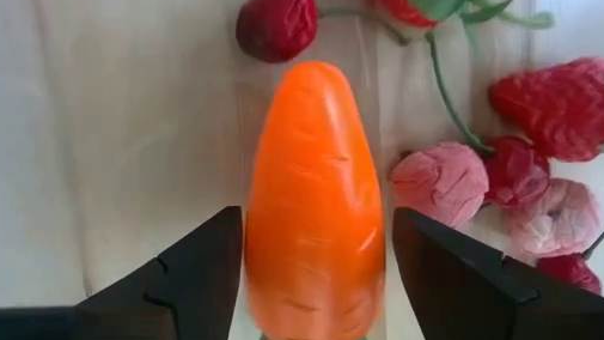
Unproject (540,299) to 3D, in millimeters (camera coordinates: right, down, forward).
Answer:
(37, 20, 61)

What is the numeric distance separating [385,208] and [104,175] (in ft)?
0.28

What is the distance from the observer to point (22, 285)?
10.8 cm

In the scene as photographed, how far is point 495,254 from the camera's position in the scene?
0.255 ft

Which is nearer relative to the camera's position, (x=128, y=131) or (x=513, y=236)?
(x=128, y=131)

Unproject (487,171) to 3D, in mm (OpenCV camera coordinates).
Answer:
(56, 0, 119)

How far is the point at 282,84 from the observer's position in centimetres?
9.2

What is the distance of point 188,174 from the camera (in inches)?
4.36

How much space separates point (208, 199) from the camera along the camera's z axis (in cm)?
11.4

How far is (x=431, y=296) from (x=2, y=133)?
11.2 cm

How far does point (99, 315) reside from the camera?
0.04 metres

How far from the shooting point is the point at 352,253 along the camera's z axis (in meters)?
0.09

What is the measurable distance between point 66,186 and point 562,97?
0.14 meters

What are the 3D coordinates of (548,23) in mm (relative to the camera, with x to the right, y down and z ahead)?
(80, -48, 126)

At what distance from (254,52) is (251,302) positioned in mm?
64

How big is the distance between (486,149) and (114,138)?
110 mm

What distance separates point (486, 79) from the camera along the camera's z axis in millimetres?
126

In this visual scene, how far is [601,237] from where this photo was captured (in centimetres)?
15.8

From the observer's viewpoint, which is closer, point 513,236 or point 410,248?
point 410,248

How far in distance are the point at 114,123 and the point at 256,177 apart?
42 millimetres

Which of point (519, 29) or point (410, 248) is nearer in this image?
point (410, 248)
